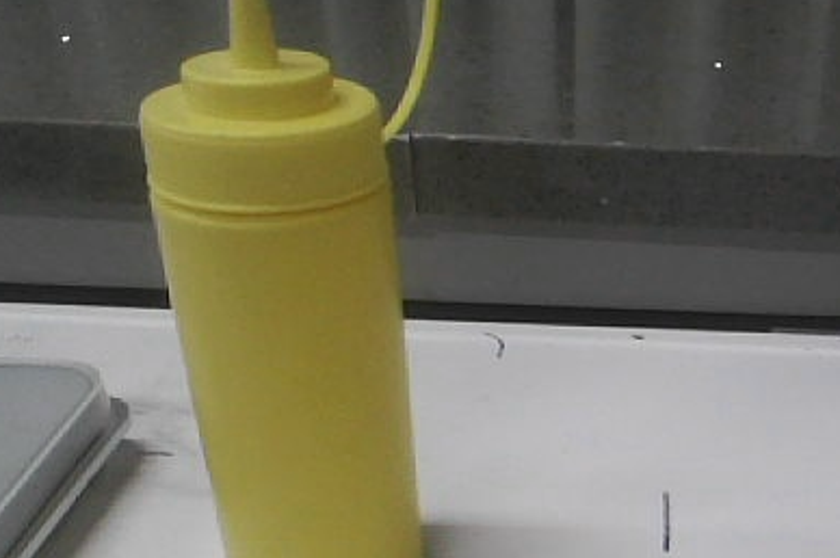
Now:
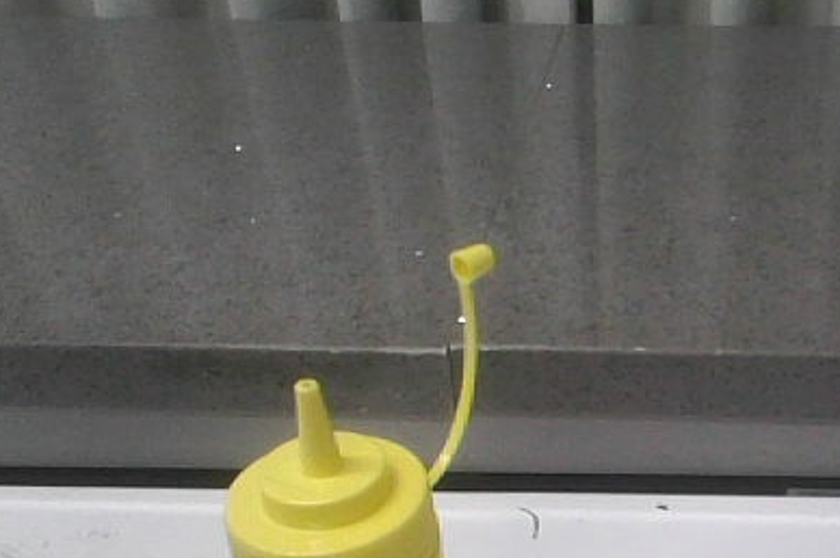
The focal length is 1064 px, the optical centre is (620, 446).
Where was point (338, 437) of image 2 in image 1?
[275, 51]
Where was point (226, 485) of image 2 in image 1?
[165, 304]
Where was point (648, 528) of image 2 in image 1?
[622, 352]
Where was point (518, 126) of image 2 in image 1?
[495, 2]
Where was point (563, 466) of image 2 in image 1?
[532, 292]
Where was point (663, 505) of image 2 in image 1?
[639, 335]
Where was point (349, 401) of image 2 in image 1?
hidden
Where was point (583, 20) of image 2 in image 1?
out of view
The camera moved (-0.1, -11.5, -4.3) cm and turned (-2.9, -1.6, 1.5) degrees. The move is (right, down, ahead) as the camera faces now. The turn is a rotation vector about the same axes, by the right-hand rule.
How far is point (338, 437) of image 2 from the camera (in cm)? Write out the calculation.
Same point in image 1: (275, 51)
Lens distortion: small
Without the rotation = (275, 51) rotated by (2.9, 1.6, -1.5) degrees = (290, 1)
Parallax in y = 1 - 437 = -436 px
Pixels from centre = 1 - 446 = -445 px
Depth = (focal length * move down - pixels from centre * move ahead) / parallax = (1064 * (-11.5) - (-445) * (-4.3)) / (-436) = (-12236 - 1913.5) / (-436) = -14149.5 / (-436) = 32.5 cm
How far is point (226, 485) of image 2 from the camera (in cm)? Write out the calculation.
Same point in image 1: (165, 304)
Lens distortion: small
Without the rotation = (165, 304) rotated by (2.9, 1.6, -1.5) degrees = (192, 262)
Parallax in y = 262 - 485 = -223 px
Pixels from centre = 262 - 446 = -184 px
Depth = (focal length * move down - pixels from centre * move ahead) / parallax = (1064 * (-11.5) - (-184) * (-4.3)) / (-223) = (-12236 - 791.2) / (-223) = -13027.2 / (-223) = 58.4 cm
